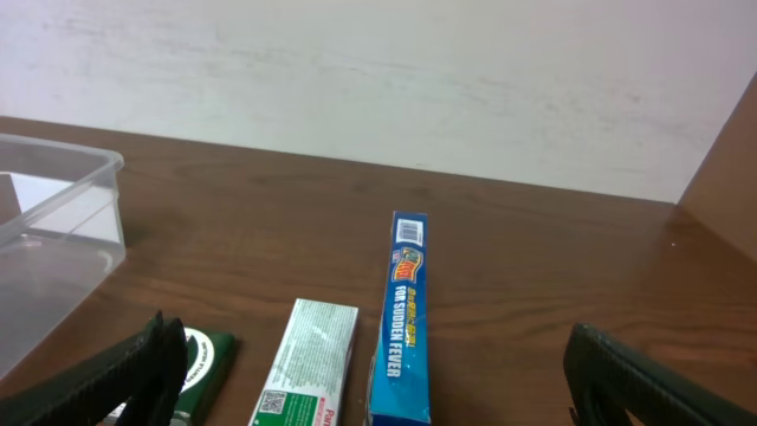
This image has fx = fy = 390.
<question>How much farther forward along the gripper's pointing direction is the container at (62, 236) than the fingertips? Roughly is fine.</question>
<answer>168 millimeters</answer>
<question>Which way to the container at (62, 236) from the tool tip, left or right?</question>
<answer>Left</answer>
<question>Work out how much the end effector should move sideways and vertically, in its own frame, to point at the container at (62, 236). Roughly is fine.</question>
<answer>Left 227 millimeters / down 59 millimeters</answer>
